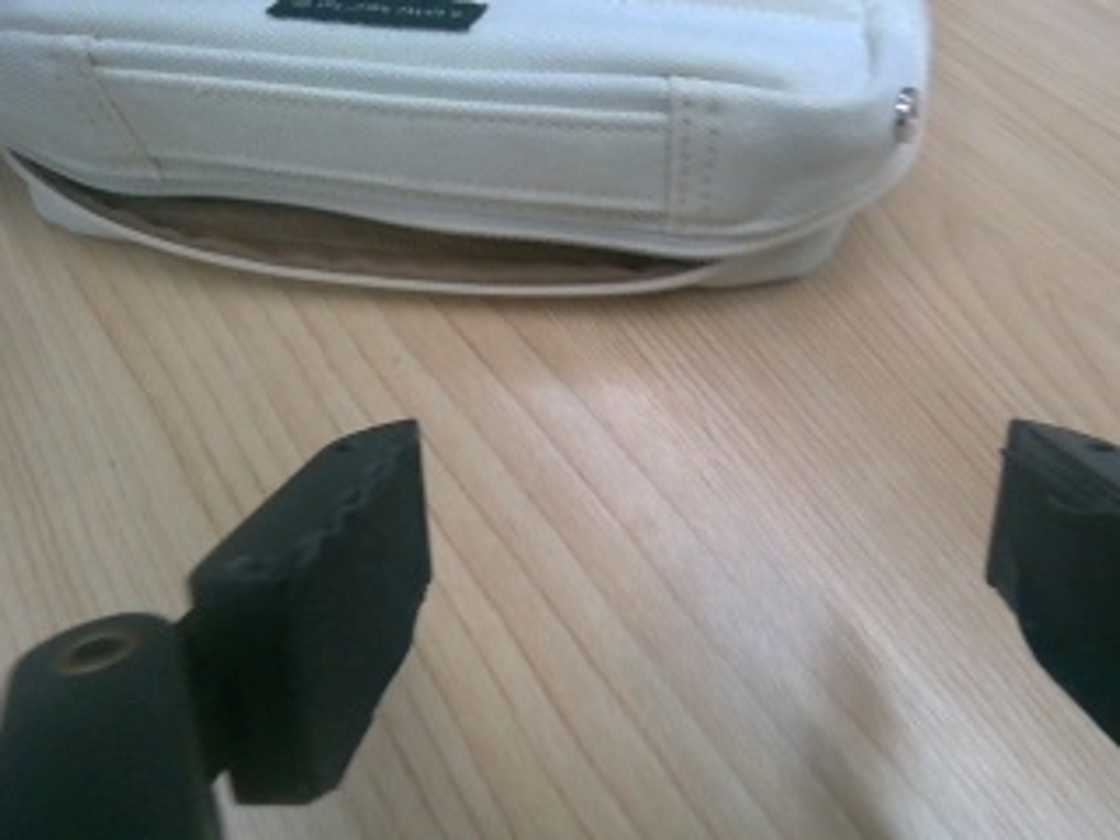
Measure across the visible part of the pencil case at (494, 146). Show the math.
Physical span ≈ 19.8 cm
Endpoints: (1, 146), (915, 146)
Apparent span = 915 - 1 = 914 px
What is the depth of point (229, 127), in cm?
15.2
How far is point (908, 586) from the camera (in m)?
0.142
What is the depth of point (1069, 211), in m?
0.187
